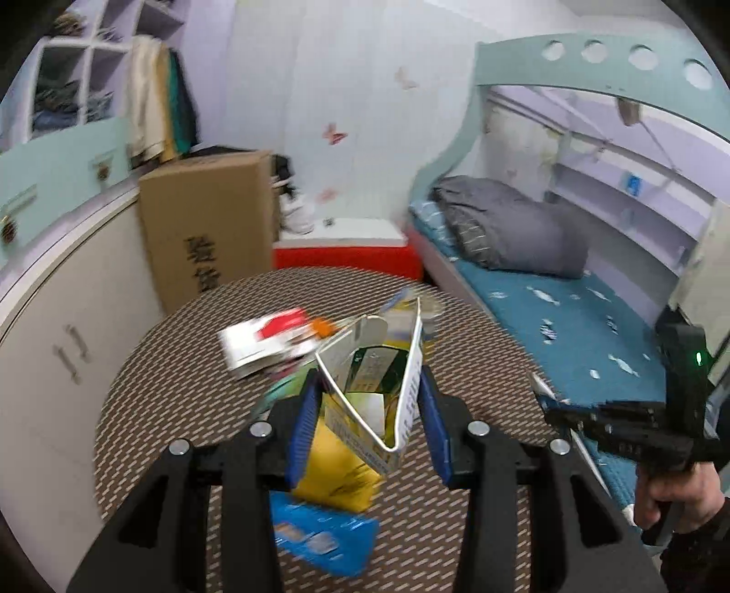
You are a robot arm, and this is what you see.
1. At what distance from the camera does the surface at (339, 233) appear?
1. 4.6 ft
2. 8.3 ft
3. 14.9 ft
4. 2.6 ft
1. 4.6 ft
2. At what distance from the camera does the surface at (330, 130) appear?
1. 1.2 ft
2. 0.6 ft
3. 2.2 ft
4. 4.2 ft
4. 4.2 ft
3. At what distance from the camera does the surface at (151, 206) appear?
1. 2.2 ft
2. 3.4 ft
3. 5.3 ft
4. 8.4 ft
1. 2.2 ft
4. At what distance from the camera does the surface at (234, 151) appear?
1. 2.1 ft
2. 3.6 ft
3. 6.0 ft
2. 3.6 ft
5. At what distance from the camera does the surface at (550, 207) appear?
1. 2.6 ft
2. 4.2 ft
2. 4.2 ft
